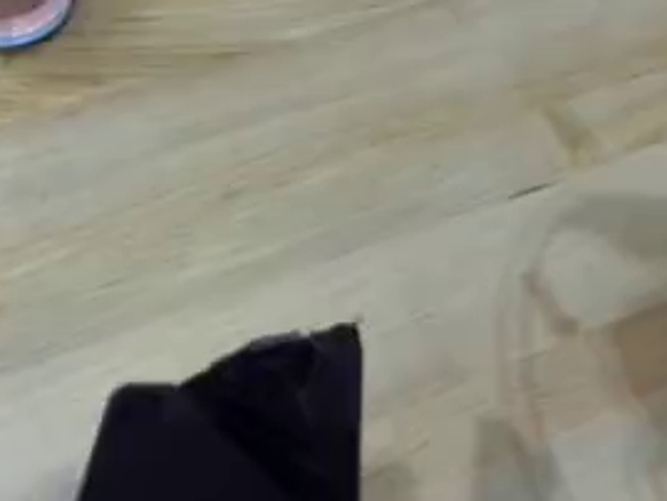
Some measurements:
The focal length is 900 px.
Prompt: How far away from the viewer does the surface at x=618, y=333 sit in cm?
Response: 51.7 cm.

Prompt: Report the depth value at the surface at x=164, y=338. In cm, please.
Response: 48.6 cm.

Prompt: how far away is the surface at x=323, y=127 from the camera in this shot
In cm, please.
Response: 53.6 cm.

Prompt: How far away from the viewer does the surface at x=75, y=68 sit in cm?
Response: 53.0 cm.

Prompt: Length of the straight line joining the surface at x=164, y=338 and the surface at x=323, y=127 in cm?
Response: 15.5 cm.

